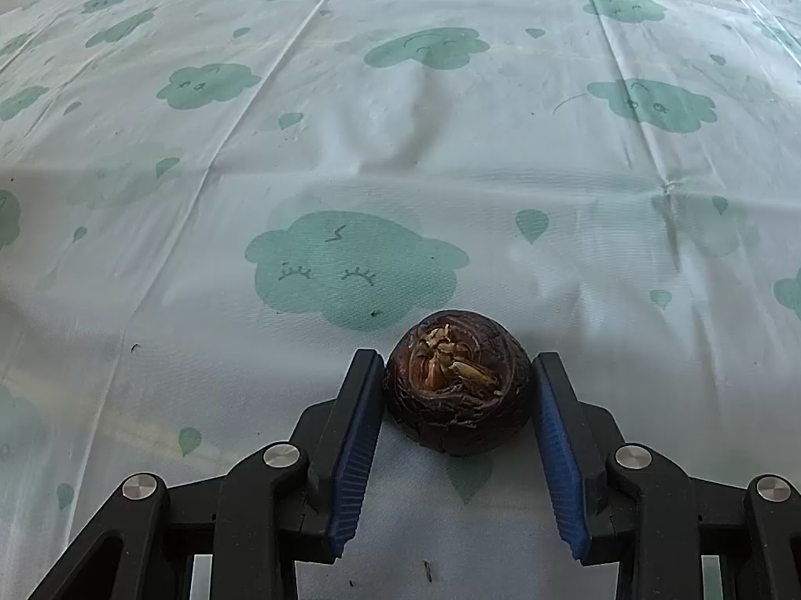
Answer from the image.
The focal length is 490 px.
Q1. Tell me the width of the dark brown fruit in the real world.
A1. 1.4 inches

